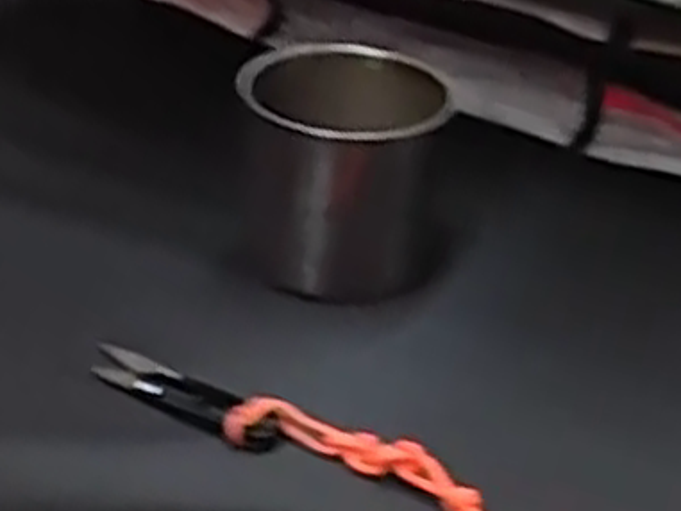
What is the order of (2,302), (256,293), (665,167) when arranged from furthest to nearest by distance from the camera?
(665,167)
(256,293)
(2,302)

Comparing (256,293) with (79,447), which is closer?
(79,447)

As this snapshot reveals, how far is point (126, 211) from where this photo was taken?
668 millimetres

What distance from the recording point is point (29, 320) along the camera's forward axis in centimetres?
53.9

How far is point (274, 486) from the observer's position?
0.48 meters

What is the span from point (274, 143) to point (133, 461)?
0.650 feet

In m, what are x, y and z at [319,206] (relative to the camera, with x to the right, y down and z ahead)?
(-0.010, -0.024, 0.589)

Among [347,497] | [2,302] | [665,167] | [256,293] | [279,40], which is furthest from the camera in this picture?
[279,40]

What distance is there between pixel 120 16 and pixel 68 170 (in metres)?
0.23

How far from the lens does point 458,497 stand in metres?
0.47

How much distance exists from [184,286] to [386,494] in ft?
0.57

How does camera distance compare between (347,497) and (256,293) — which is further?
(256,293)

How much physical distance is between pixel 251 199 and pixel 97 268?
89mm

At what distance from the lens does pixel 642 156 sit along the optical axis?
0.76 metres

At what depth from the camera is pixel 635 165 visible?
74.9cm

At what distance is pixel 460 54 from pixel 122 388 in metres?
0.35

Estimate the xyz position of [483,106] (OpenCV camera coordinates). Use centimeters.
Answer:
(9.1, -9.4, 77.9)

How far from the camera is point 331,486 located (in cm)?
48.4

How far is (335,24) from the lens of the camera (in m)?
0.81

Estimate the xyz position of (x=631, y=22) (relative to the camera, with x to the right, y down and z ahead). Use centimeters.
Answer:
(14.3, -11.4, 60.8)

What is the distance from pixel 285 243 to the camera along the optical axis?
60.2 centimetres

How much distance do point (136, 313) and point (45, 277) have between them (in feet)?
0.15

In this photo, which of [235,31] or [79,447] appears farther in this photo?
[235,31]
